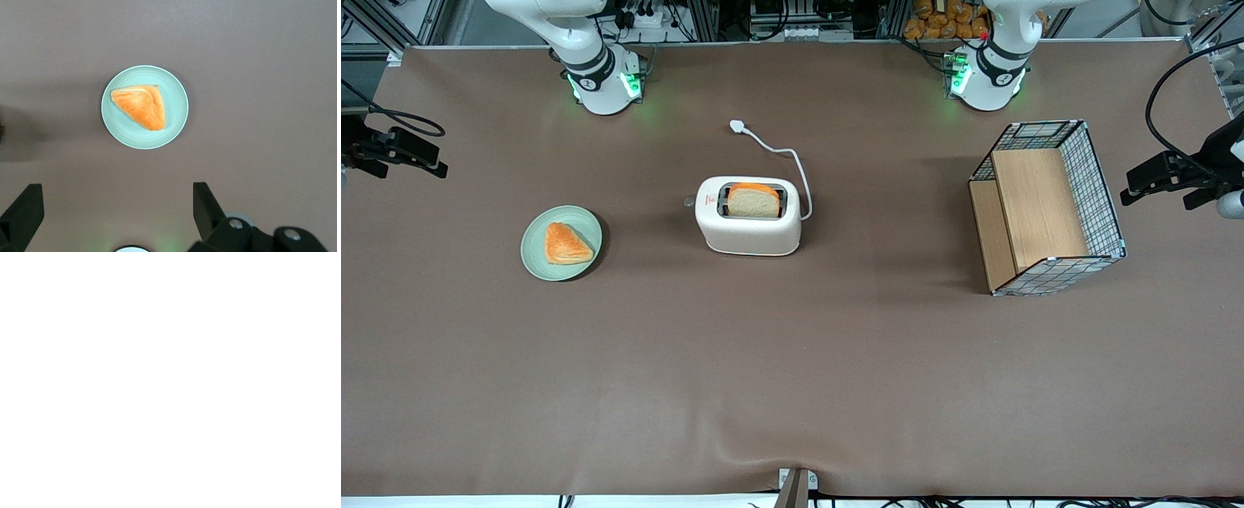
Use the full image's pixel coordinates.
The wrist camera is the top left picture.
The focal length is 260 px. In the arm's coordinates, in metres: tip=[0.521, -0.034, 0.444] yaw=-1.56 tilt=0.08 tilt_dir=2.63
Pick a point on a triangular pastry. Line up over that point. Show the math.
Triangular pastry: pixel (140, 106)
Where the gripper would land: (141, 78)
Offset right in the image ≈ -0.002 m
Offset up in the image ≈ -0.057 m
Image right, in the arm's axes = (cos(yaw), sin(yaw)) = (cos(-1.56), sin(-1.56)) = (0.011, -1.000)
Image up, in the arm's axes = (-sin(yaw), cos(yaw)) = (1.000, 0.011)
Move = offset right · image right + offset up · image up = -0.002 · (0.011, -1.000) + (-0.057) · (1.000, 0.011) = (-0.057, 0.001) m
Goal = tip + move = (0.521, -0.034) + (-0.057, 0.001) = (0.464, -0.033) m
Length of the move = √((-0.057)² + 0.001²) = 0.057 m
Lined up before the move (within 0.02 m)? 0.057 ≥ 0.02, so no
